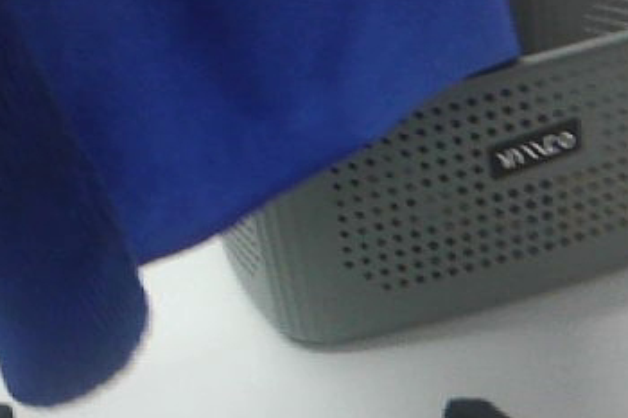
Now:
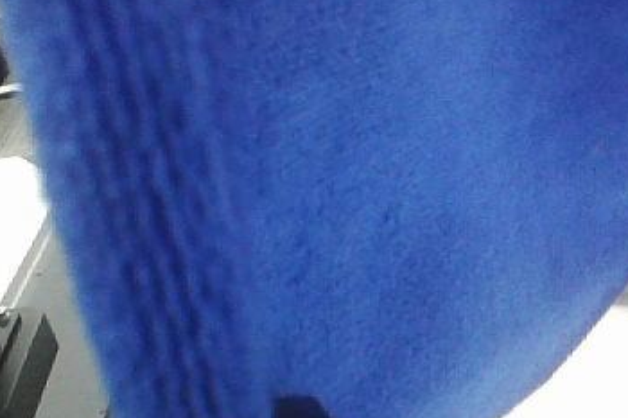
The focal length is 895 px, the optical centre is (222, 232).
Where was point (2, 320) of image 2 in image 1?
out of view
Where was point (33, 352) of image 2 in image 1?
out of view
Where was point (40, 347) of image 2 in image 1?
out of view
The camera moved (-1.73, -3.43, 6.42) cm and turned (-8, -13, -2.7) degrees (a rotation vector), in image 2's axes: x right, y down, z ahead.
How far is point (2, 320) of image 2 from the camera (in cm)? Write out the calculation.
In image 1: out of view, so can't triangulate
Depth ≈ 53.4 cm
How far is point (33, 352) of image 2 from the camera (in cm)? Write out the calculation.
In image 1: out of view, so can't triangulate
Depth ≈ 51.7 cm
